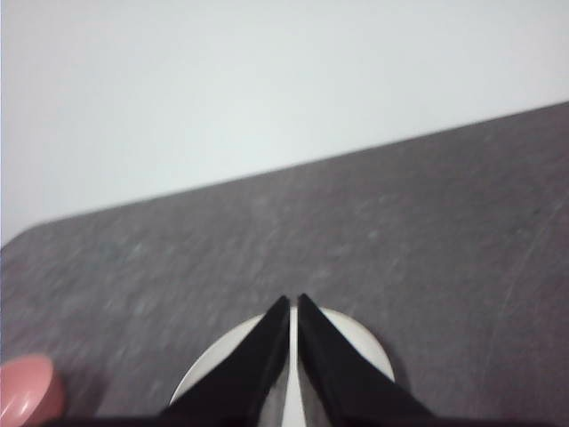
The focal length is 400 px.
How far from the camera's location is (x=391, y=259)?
47.5cm

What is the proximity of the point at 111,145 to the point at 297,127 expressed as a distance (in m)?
0.39

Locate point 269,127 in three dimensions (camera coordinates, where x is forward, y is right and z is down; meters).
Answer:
(0.769, -0.042, -0.162)

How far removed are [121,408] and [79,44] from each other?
64.1cm

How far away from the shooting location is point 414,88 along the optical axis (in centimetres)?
69.6

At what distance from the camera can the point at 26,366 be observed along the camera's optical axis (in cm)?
43.4

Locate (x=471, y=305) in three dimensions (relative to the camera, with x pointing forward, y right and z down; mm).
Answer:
(384, 172, 89)

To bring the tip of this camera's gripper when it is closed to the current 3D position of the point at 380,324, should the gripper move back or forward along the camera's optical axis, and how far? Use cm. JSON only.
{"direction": "forward", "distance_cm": 27.6}

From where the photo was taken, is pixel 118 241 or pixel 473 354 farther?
pixel 118 241

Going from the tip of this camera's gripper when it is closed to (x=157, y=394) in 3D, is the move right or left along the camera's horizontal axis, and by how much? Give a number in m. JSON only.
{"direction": "left", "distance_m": 0.137}

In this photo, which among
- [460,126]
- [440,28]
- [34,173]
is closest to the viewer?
[440,28]

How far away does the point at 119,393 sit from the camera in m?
0.43

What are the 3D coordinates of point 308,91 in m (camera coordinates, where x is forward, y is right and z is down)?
(0.723, 0.031, -0.218)

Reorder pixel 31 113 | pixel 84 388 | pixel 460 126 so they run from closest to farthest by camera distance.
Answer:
pixel 84 388
pixel 460 126
pixel 31 113

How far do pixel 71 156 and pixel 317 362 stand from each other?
0.92 meters

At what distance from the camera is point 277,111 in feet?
2.46

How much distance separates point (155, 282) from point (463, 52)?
607 mm

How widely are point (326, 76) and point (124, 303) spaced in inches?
19.40

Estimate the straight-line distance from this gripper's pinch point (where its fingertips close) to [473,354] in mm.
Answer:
281

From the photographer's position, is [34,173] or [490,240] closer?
[490,240]

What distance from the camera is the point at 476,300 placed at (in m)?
0.39

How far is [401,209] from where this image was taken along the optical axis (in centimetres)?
55.6

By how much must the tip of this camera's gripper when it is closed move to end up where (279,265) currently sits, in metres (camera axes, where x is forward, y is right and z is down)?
(0.409, -0.017, 0.041)

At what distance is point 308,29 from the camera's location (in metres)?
0.67

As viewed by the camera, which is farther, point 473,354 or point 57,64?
point 57,64

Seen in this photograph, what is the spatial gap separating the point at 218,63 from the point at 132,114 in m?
0.21

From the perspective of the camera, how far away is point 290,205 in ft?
2.18
